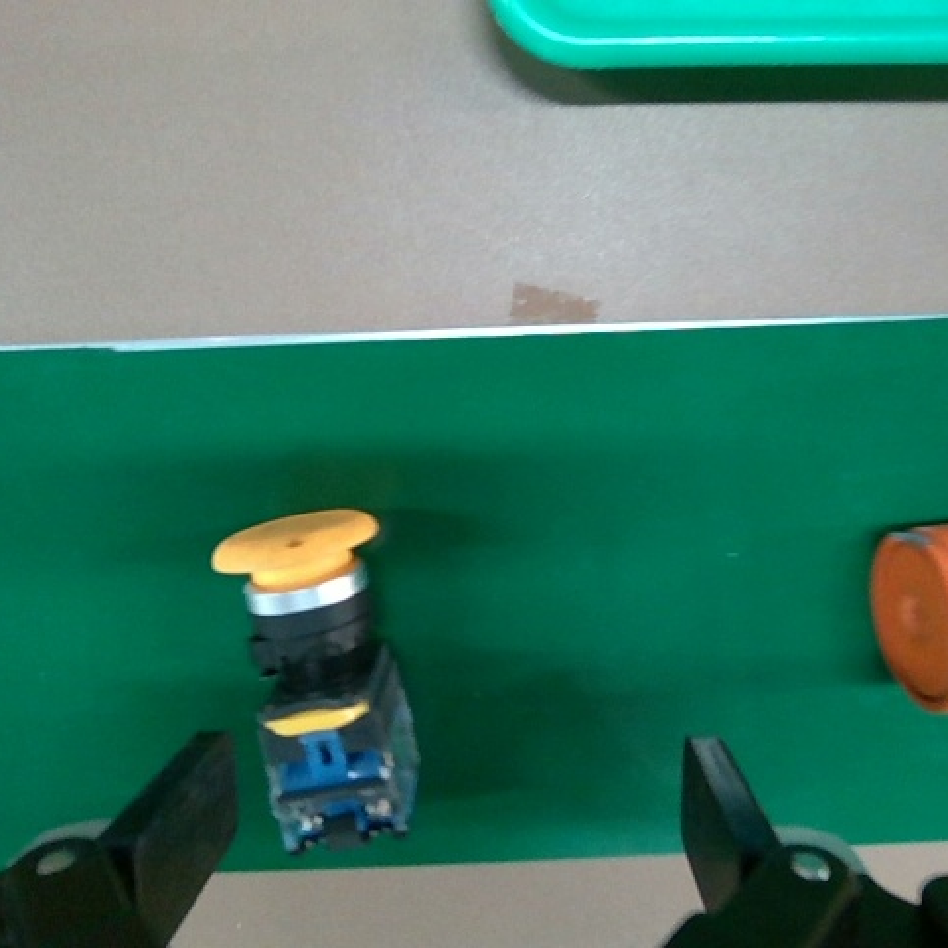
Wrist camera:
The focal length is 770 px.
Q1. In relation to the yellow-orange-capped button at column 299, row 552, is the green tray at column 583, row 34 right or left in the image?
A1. Right

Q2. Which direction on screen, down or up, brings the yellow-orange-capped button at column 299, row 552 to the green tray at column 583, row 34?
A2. Up

